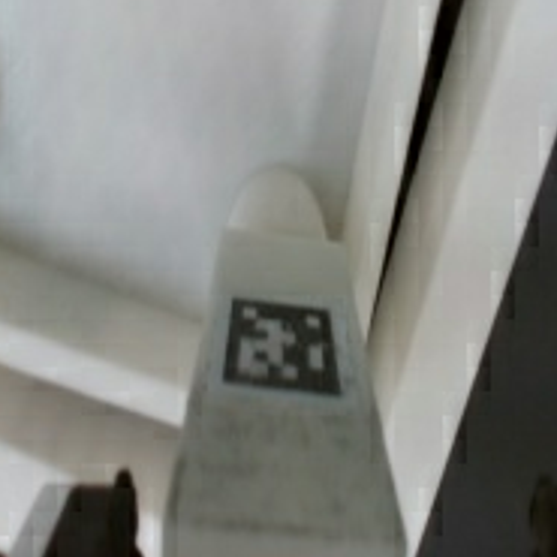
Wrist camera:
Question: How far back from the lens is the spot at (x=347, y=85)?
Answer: roughly 14.2 cm

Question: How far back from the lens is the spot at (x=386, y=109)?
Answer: roughly 12.5 cm

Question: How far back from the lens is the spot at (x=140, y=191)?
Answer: roughly 14.9 cm

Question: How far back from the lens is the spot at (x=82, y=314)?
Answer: roughly 14.4 cm

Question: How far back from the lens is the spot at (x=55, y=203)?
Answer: roughly 14.9 cm

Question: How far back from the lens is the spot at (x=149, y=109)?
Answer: roughly 14.3 cm

